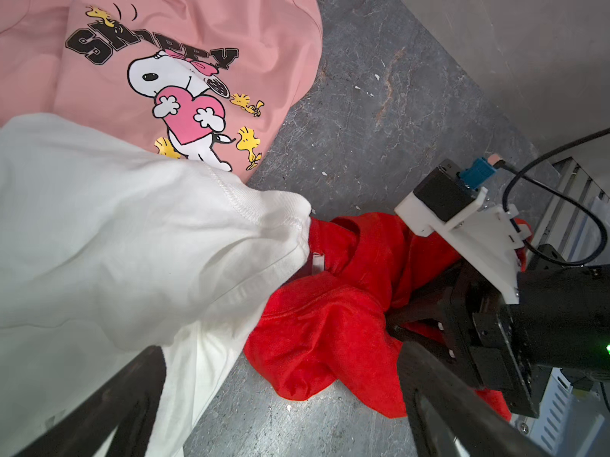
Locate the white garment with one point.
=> 76,237
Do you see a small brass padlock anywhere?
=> no
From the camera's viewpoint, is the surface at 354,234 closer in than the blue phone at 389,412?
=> not in view
